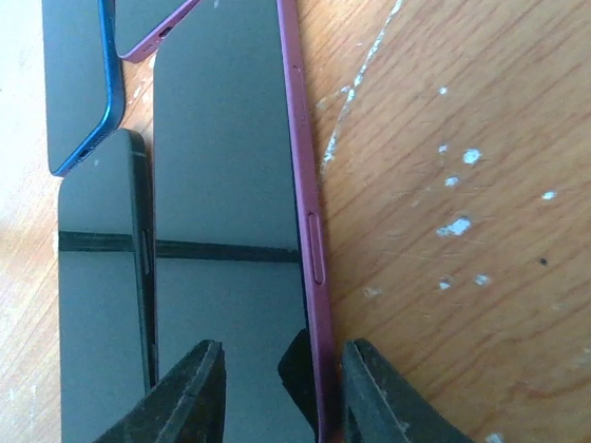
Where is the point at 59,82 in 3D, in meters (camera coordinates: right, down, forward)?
(-0.131, -0.077, 0.222)

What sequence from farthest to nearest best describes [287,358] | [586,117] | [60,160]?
[60,160]
[287,358]
[586,117]

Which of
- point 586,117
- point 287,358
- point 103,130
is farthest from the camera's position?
point 103,130

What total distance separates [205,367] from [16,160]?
0.276m

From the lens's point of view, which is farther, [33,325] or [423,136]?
[33,325]

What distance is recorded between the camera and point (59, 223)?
192 millimetres

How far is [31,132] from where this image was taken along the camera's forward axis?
0.871 feet

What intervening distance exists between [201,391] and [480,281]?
0.058 meters

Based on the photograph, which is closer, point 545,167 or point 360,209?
point 545,167

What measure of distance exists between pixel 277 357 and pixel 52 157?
18.3 cm

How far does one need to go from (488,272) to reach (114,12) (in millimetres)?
209

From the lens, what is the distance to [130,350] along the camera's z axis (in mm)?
143

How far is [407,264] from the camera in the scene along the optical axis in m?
0.095

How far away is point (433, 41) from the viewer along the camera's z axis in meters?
0.097

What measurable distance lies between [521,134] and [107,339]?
5.88 inches

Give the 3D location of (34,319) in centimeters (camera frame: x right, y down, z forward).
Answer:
(-14.6, 5.5, 22.3)

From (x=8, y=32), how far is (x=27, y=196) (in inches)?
7.15

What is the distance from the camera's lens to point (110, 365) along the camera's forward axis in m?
0.151

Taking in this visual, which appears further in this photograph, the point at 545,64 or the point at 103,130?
the point at 103,130

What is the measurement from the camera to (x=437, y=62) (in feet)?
0.315

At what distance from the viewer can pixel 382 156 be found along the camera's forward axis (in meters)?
0.102

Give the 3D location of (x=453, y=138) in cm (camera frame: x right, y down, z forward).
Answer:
(3.5, -1.8, 9.2)

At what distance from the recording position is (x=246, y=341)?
110 mm
